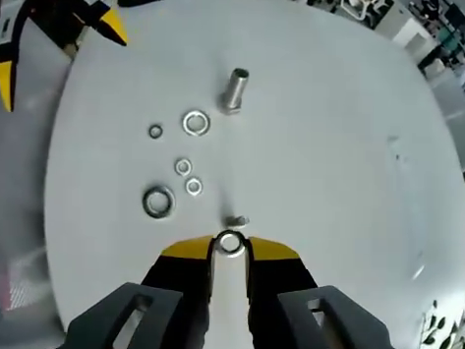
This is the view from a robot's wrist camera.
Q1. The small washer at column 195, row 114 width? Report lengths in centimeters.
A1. Side to side, the width of the small washer at column 195, row 114 is about 3.4 cm.

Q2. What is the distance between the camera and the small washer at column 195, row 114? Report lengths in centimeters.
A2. In this image, the depth of the small washer at column 195, row 114 is roughly 26.0 cm.

